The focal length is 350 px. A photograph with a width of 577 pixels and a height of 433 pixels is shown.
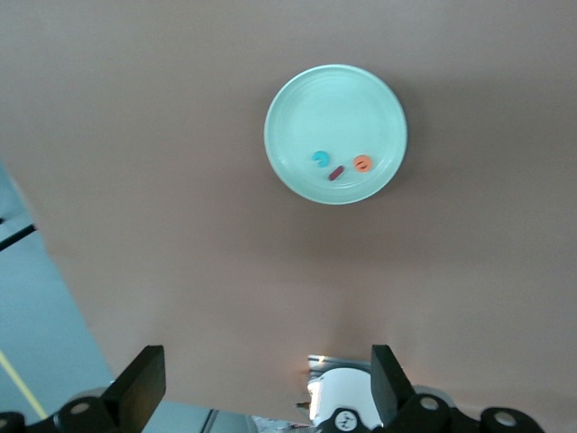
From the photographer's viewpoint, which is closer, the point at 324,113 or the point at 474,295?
the point at 324,113

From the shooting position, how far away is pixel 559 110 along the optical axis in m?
0.43

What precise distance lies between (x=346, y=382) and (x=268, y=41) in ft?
2.08

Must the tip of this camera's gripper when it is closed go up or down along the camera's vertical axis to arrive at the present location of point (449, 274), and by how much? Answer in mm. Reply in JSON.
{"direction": "down", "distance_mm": 28}

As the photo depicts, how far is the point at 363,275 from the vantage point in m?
0.62

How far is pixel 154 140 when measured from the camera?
0.58 metres

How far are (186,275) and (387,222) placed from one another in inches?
16.38

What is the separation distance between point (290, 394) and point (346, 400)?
7.88 inches

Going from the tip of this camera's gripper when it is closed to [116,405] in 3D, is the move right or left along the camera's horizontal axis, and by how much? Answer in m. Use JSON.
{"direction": "left", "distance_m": 0.046}

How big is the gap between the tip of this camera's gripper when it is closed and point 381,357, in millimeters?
55

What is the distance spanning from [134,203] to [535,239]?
0.68 meters

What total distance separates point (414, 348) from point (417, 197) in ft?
1.07

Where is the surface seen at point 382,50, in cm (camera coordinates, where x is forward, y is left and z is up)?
(44.3, -11.7, 21.7)

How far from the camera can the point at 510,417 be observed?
0.09 metres

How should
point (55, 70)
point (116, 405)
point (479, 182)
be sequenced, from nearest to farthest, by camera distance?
point (116, 405) < point (479, 182) < point (55, 70)

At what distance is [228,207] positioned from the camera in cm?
61.2

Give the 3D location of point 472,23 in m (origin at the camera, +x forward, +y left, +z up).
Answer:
(0.409, -0.214, 0.232)

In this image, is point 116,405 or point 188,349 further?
point 188,349

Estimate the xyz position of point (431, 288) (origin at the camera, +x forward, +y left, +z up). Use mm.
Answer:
(598, -241, -116)

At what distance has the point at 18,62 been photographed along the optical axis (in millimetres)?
567

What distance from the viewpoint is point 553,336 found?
591 mm

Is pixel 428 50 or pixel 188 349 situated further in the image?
pixel 188 349

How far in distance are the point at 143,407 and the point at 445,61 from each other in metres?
0.47

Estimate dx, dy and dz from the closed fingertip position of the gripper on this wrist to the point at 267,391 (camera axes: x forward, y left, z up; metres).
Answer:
(0.684, 0.048, -0.356)

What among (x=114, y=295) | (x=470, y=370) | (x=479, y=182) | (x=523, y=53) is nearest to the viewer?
(x=523, y=53)

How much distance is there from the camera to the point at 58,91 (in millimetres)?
575

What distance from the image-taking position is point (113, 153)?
2.008ft
